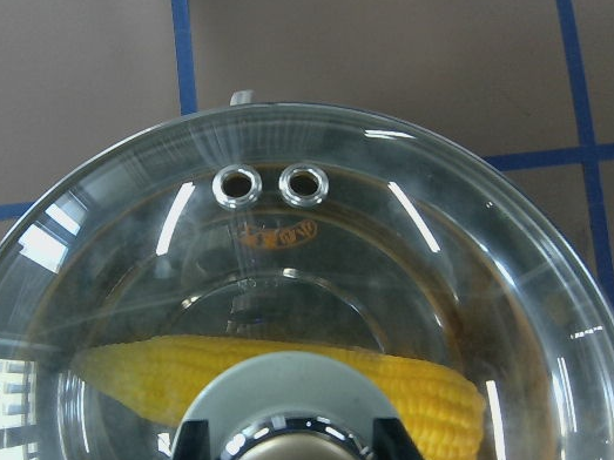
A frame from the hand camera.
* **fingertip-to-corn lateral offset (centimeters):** left 5
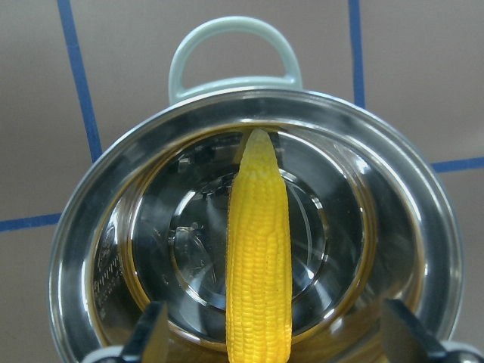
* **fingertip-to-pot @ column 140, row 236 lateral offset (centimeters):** left 9
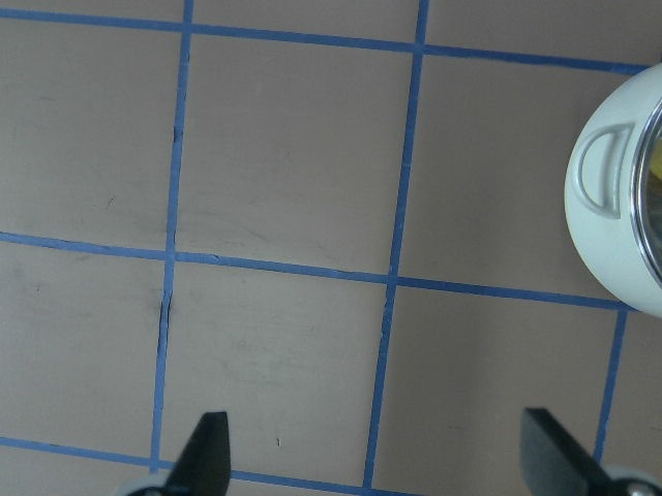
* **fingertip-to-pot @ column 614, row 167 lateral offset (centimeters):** right 21
